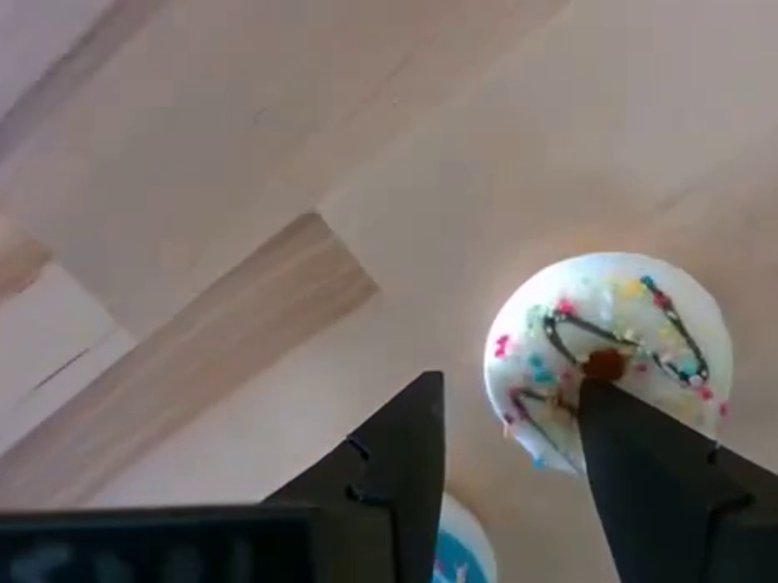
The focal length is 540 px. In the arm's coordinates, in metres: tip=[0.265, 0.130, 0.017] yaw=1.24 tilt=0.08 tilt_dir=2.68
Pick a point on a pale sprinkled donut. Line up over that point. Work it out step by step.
Pale sprinkled donut: pixel (607, 360)
Where the gripper would land: (518, 390)
Error right in the picture ≈ 0.018 m
Error up in the picture ≈ 0.007 m
Picture right, in the arm's axes = (cos(yaw), sin(yaw)) = (cos(1.24), sin(1.24)) = (0.325, 0.946)
Picture up, in the arm's axes = (-sin(yaw), cos(yaw)) = (-0.946, 0.325)
Move = error right × picture right + error up × picture up = 0.018 × (0.325, 0.946) + 0.007 × (-0.946, 0.325) = (-0.001, 0.019) m
New position = tip + move = (0.265, 0.130) + (-0.001, 0.019) = (0.264, 0.149) m
Distance to move = √((-0.001)² + 0.019²) = 0.019 m
Already lined up (within 0.02 m)? 0.019 < 0.02, so yes
